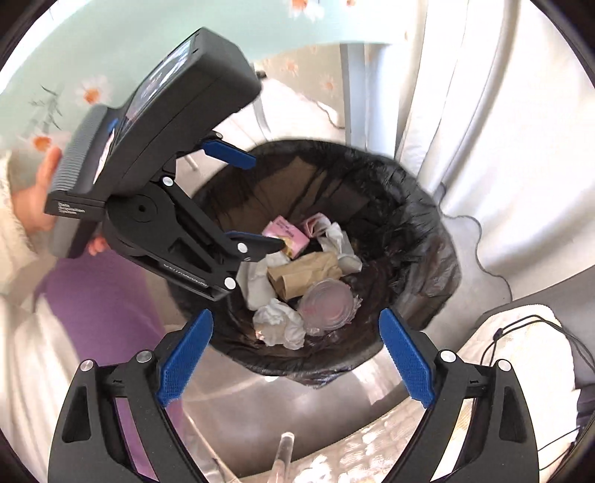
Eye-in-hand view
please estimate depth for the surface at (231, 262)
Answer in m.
about 0.137 metres
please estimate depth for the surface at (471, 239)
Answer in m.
about 0.626 metres
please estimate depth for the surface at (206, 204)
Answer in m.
about 0.246 metres
